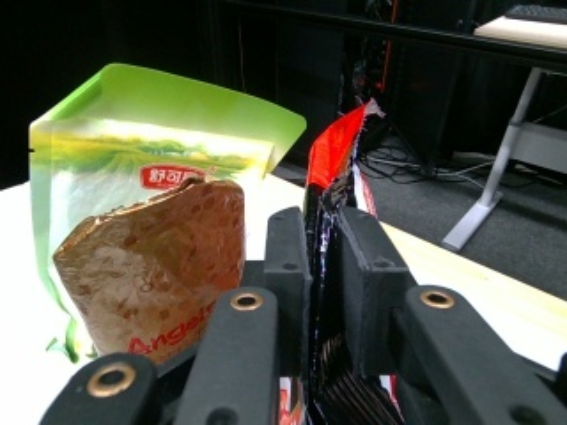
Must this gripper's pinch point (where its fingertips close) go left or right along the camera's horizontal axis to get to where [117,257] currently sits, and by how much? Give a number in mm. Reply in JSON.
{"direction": "left", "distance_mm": 77}

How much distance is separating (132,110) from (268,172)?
0.106 meters

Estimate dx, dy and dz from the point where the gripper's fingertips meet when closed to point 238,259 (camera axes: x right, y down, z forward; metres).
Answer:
(-0.034, 0.019, 0.097)

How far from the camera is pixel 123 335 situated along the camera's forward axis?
0.582ft

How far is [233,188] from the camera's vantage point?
18.9 centimetres

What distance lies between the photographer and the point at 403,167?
74.78 inches

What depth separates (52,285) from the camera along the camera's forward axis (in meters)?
0.238

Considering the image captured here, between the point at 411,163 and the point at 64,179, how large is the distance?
1891 millimetres

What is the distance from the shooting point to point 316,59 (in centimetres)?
151.1

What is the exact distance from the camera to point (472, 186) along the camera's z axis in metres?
1.764

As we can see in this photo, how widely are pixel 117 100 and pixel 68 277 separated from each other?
9.7 centimetres

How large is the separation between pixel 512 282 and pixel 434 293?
395 mm

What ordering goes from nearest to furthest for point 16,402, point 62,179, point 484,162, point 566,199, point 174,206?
point 174,206, point 62,179, point 16,402, point 566,199, point 484,162

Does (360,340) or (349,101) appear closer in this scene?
(360,340)

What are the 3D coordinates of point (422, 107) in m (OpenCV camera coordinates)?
(0.597, -0.452, 1.643)

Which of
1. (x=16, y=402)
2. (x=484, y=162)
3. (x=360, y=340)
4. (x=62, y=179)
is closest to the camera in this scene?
(x=360, y=340)

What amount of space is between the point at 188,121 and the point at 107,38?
1.052m

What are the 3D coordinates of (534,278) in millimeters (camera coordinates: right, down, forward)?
(855, 227, 1298)

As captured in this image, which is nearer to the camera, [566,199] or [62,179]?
[62,179]

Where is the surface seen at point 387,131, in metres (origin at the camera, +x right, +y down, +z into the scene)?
(0.566, -0.440, 2.097)

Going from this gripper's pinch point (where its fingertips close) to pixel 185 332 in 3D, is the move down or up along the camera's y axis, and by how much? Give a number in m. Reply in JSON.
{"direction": "down", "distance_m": 0.055}

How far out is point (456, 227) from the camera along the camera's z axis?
4.808 feet

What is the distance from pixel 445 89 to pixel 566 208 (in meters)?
0.788

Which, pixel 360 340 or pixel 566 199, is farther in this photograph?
pixel 566 199

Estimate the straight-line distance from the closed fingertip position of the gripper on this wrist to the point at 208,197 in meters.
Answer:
0.080

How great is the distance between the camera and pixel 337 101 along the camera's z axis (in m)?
1.590

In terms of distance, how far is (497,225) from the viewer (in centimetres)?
153.0
